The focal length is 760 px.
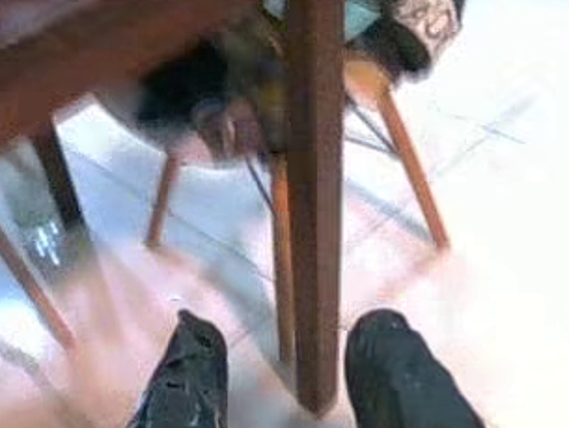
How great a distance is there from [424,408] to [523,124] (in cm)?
140.2

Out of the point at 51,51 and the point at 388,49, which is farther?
the point at 388,49

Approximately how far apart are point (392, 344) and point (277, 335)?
990 mm

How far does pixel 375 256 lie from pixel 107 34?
79.0 cm

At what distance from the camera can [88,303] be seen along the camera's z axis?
1133 millimetres

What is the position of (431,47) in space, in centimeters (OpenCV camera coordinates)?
(15.5, -17.5, 84.6)

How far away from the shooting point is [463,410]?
82mm

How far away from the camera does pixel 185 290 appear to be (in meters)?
1.147

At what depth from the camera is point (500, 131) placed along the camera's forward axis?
1402mm

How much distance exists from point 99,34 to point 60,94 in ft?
0.142

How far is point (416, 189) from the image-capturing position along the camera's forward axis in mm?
1118

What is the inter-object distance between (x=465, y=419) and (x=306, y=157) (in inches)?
25.68

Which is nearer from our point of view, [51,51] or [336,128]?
[51,51]

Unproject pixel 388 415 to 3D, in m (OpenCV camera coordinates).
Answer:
(0.011, 0.022, 0.083)

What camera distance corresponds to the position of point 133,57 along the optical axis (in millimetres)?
485

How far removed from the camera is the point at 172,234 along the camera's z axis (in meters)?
1.243

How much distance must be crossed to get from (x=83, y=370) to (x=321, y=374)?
0.345m

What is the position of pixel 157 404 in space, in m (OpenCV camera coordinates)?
(-0.014, 0.021, 0.081)

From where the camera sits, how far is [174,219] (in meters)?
1.271

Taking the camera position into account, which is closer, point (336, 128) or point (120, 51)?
point (120, 51)

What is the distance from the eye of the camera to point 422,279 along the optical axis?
114.9 centimetres
